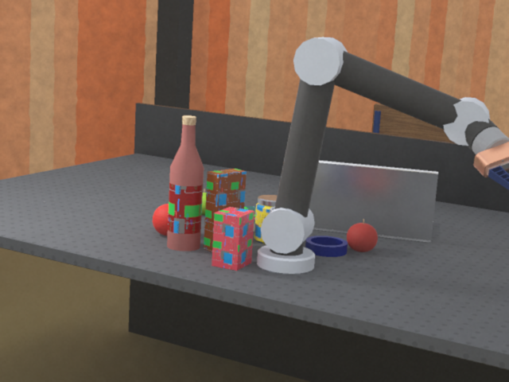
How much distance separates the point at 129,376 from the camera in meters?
2.981

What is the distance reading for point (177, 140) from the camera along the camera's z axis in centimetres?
314.1

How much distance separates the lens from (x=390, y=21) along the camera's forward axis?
5822 millimetres

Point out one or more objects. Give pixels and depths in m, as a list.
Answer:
- box (232, 238): 1.879 m

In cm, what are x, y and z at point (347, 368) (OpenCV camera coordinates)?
(30.8, 59.1, 295.5)

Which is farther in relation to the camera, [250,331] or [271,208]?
[250,331]

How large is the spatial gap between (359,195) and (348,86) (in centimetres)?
41.8

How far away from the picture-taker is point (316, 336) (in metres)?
2.991

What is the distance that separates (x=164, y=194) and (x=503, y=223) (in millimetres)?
966

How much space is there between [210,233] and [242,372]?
46.84 inches

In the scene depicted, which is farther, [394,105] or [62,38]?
[62,38]

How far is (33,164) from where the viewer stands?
5.064 metres

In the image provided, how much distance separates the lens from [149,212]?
7.740ft

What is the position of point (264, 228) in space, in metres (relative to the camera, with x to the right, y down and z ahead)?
(0.021, 0.078, 1.881)

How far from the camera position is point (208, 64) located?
17.614 ft

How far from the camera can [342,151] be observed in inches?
111.96

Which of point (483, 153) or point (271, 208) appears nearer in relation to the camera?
point (483, 153)

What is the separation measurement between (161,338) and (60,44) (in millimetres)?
2287
